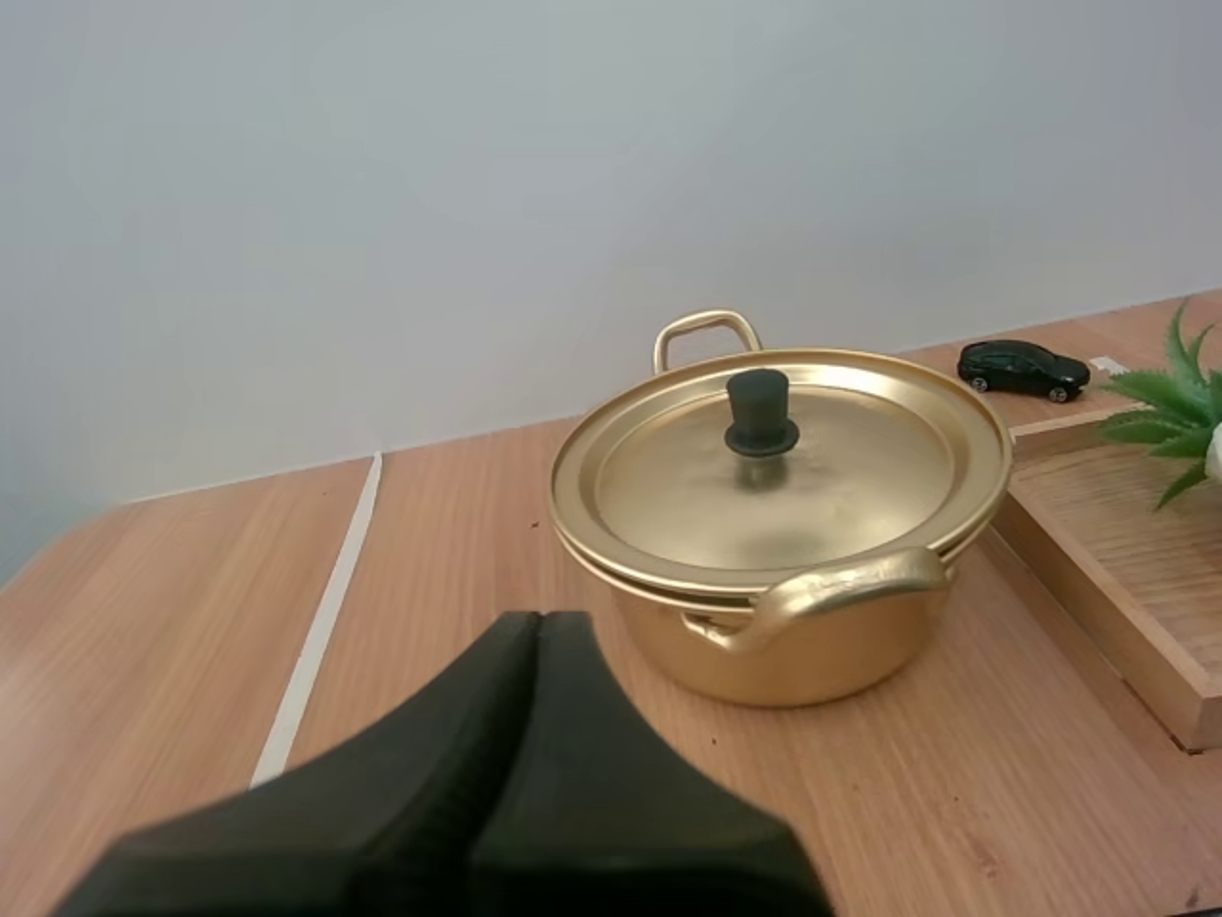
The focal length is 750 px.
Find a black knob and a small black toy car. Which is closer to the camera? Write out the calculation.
Black knob: pixel (762, 411), depth ≈ 27.1 cm
Small black toy car: pixel (1028, 365), depth ≈ 41.4 cm
Depths: 27.1 < 41.4
Closer: black knob
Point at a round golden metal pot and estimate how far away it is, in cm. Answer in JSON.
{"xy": [802, 575], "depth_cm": 19.5}
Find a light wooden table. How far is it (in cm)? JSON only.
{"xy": [172, 612], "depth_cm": 39.0}
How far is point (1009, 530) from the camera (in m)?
0.320
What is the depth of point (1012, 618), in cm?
28.7
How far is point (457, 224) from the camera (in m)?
0.431
